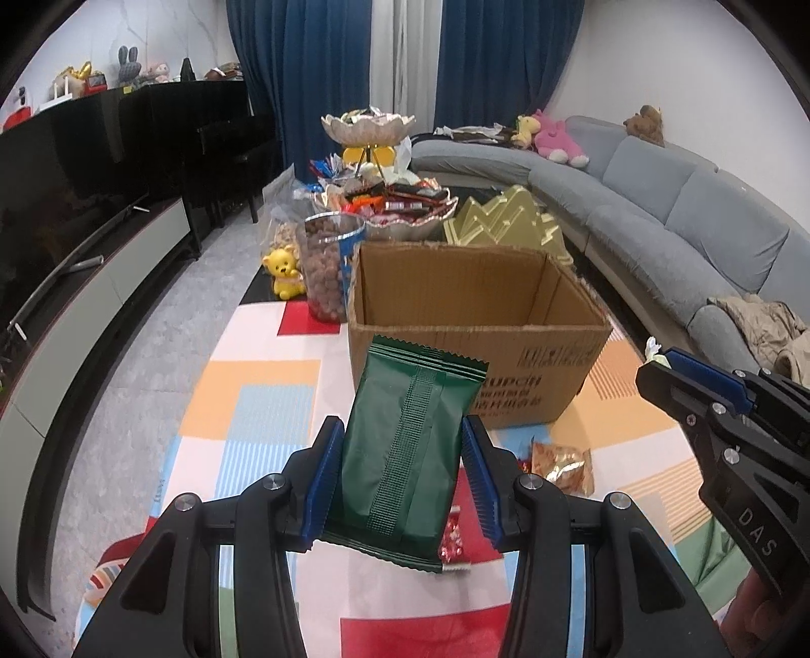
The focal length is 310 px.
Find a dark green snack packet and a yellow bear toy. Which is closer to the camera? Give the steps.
Dark green snack packet: pixel (395, 490), depth ≈ 10.1 cm
Yellow bear toy: pixel (279, 263), depth ≈ 46.1 cm
Comparison: 10.1 < 46.1
Closer: dark green snack packet
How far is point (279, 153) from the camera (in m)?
2.093
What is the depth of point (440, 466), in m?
0.107
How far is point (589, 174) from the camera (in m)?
1.709
